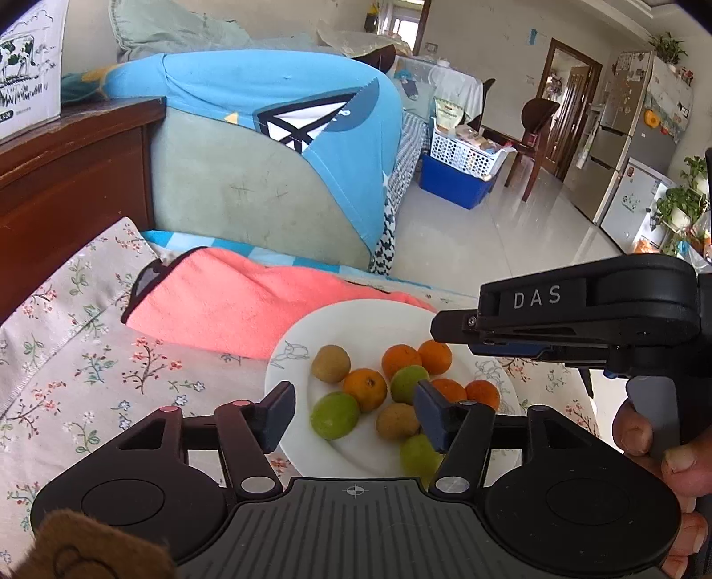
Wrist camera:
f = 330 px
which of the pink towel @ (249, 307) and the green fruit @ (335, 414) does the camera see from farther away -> pink towel
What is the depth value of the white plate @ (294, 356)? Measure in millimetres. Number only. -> 251
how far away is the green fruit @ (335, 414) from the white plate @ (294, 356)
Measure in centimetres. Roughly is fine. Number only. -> 7
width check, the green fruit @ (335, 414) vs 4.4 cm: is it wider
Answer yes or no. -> No
